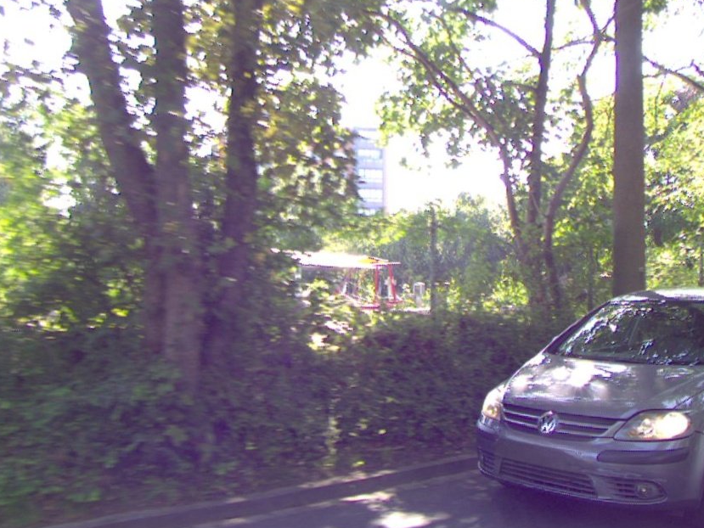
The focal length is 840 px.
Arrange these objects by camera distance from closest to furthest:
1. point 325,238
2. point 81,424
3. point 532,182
point 81,424 → point 325,238 → point 532,182

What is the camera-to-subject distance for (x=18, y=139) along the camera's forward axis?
206 inches

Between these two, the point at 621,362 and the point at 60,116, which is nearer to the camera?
the point at 621,362

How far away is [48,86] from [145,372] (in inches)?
81.2

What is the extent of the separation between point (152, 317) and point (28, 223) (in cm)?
114

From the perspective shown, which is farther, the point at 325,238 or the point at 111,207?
the point at 325,238

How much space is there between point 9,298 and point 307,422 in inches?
97.4

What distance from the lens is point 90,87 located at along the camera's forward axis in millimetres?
5666

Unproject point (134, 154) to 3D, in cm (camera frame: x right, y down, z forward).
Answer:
(-162, -79, 623)

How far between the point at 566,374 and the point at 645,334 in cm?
196

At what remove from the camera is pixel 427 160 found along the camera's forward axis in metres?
13.8

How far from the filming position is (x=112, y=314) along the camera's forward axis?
6.79 meters

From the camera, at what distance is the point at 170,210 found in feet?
18.5

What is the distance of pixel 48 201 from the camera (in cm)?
647

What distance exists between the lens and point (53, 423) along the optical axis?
18.2 ft

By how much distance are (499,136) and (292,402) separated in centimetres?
550

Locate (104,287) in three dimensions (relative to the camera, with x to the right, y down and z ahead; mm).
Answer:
(-1984, 177, 6653)

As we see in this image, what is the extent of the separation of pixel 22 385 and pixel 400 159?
8.31 metres

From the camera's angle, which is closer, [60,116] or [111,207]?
[111,207]

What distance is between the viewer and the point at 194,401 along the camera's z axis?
5.92 m

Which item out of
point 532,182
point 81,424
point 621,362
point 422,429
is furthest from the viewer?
point 532,182

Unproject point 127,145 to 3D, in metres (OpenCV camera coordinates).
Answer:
(-1.67, -0.85, 6.22)

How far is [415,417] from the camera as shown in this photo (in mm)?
7462
